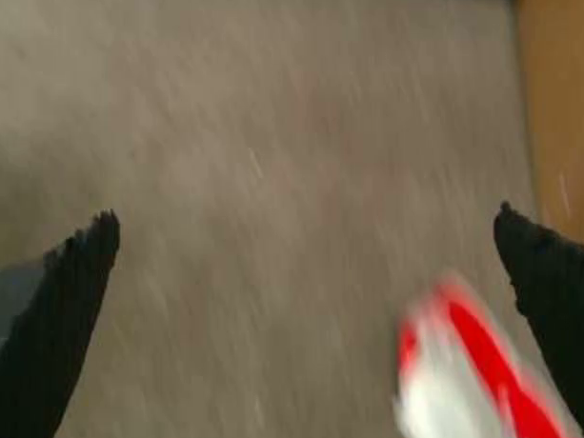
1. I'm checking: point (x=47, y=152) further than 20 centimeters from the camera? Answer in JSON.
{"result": true}
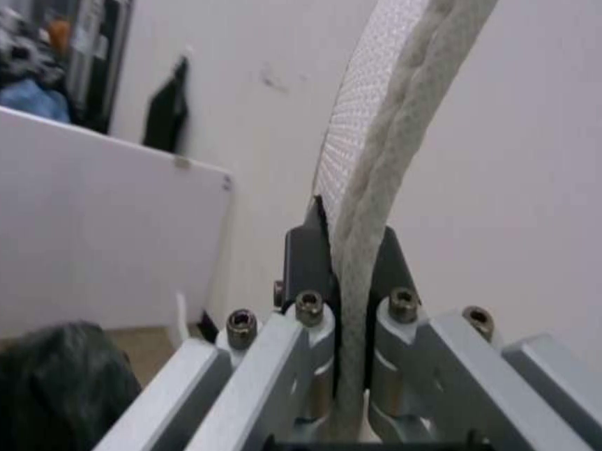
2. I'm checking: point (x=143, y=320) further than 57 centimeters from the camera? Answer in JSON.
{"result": true}
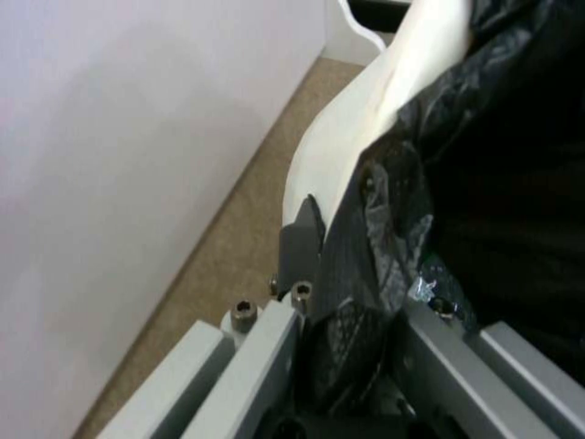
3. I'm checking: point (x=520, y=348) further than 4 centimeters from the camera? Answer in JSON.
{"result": true}
